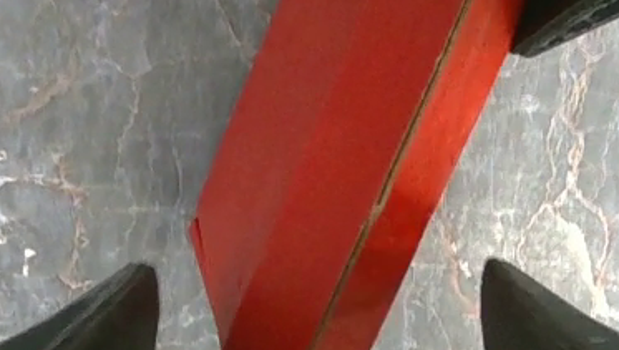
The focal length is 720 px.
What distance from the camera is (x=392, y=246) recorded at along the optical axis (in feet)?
0.441

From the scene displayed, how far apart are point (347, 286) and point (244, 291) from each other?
0.066 feet

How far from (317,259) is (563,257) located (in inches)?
4.80

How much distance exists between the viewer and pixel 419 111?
0.112 m

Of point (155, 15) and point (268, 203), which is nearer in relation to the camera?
point (268, 203)

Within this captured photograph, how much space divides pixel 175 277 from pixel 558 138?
12.4 centimetres

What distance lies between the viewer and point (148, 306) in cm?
14.9

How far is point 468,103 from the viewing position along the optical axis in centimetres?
13.1

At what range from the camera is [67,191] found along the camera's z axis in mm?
220

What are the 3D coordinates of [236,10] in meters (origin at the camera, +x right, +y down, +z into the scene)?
(-0.021, -0.047, 0.205)

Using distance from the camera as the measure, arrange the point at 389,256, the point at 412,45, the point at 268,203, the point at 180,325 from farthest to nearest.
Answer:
the point at 180,325
the point at 268,203
the point at 389,256
the point at 412,45

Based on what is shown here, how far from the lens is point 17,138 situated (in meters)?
0.217

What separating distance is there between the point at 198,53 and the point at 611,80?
119mm

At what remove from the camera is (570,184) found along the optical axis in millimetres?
212

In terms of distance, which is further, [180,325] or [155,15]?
[180,325]

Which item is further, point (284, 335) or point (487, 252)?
point (487, 252)

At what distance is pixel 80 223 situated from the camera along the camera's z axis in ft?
0.727

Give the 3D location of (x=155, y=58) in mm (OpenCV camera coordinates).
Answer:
(-45, -34, 209)

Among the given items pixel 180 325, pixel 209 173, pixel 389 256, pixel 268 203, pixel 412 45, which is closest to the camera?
pixel 412 45

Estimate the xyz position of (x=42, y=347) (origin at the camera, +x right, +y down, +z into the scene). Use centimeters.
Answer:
(-3.7, 2.4, 9.9)

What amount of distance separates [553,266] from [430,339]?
0.145 feet

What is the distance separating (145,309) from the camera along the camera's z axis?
0.146 m
